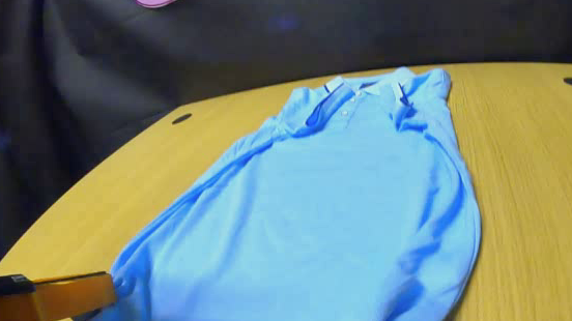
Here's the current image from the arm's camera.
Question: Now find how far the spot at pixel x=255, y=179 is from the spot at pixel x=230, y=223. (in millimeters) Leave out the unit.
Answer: 81

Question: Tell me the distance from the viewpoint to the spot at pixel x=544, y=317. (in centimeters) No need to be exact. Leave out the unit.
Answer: 13

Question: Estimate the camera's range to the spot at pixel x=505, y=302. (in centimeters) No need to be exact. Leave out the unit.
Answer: 15

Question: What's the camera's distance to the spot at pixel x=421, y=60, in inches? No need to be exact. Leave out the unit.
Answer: 25

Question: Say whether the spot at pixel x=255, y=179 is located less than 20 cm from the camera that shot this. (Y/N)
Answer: N

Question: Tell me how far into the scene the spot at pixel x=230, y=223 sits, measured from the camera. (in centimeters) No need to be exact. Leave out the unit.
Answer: 31

